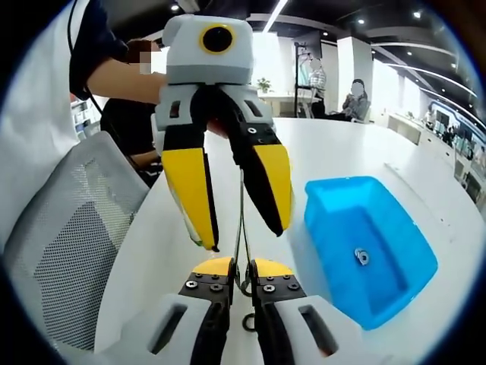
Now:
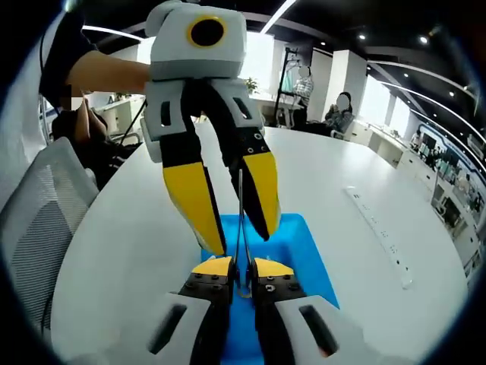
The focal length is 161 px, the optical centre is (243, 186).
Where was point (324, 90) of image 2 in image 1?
[336, 79]
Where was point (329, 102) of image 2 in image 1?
[344, 91]
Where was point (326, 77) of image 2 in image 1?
[335, 66]
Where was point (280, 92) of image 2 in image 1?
[297, 87]
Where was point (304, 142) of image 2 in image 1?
[338, 128]
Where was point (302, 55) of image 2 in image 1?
[311, 47]
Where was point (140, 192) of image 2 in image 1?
hidden
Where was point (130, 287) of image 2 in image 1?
hidden
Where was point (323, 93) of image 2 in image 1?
[335, 83]
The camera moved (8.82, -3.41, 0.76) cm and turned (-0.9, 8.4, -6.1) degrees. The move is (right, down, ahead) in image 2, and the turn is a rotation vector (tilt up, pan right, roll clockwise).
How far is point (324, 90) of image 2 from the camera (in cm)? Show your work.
Match in image 1: (336, 79)
Lens distortion: too large to triangulate
Depth ≈ 326.2 cm
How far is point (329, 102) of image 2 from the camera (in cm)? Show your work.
Match in image 1: (344, 91)
Lens distortion: too large to triangulate
Depth ≈ 325.3 cm
